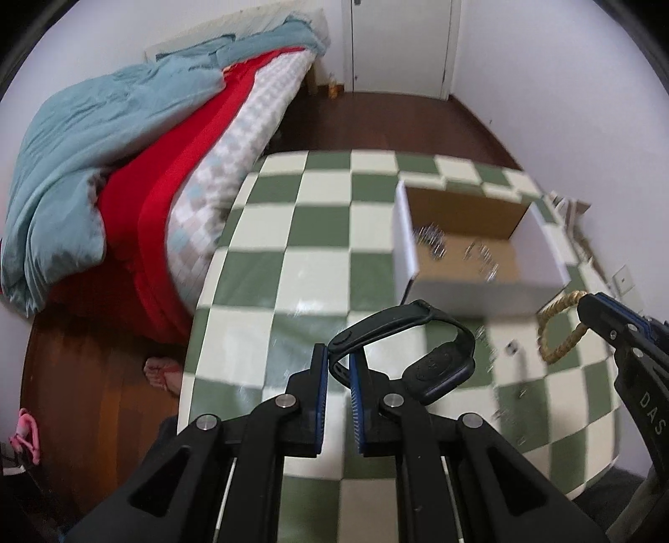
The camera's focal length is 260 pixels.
**Question:** The point at [341, 120] is it farther from camera than the box near [481, 288]?
**Answer:** yes

**Question:** Find the distance between the point at [331, 433] and the camera. No need to be exact.
**Answer:** 19 centimetres

**Question:** Tell me the distance from the camera to the point at [351, 92]. No need to be exact.
**Answer:** 171 centimetres

**Question:** Which is farther out, the point at [242, 344] or the point at [324, 371]?
**Answer:** the point at [242, 344]

**Question:** what's the real distance the point at [341, 120] to the box near [481, 288]
No need to be exact.
**Answer:** 155 centimetres

